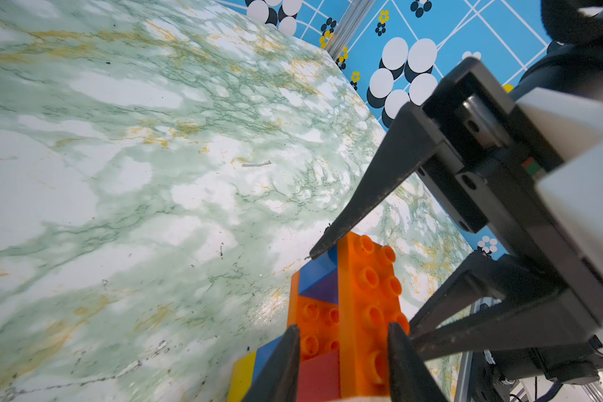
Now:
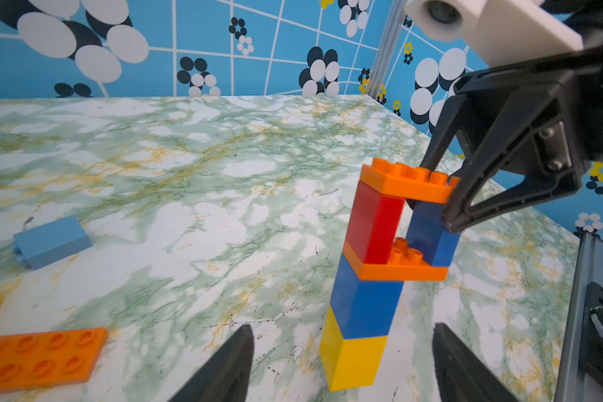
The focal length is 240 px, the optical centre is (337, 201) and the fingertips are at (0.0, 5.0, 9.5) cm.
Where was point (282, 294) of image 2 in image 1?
[145, 325]
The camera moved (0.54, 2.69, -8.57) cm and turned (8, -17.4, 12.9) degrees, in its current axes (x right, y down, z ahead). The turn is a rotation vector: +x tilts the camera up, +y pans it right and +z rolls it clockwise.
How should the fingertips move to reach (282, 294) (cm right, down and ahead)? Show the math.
Match in image 1: (145, 325)
Lens distortion: small
Corrected for the turn = (145, 325) rotated by (-8, 17.4, -12.9) degrees = (264, 377)
Parallax in y = 377 - 294 = 83 px
Pixels from centre = 377 - 201 = 176 px
Depth = (focal length * move down - pixels from centre * move ahead) / parallax = (240 * 2.69 - 176 * (-8.57)) / 83 = (645.6 - (-1508.32)) / 83 = 2153.92 / 83 = 26.0 cm
Right of the camera ~ -6.1 cm
Down from the camera ~ 9.5 cm
From the fingertips = (right, down, depth) - fingertips = (-6.1, 9.5, 26.0) - (0.0, 5.0, 9.5) = (-6.1, 4.5, 16.5) cm
Would the fingertips close on that exact spot? no
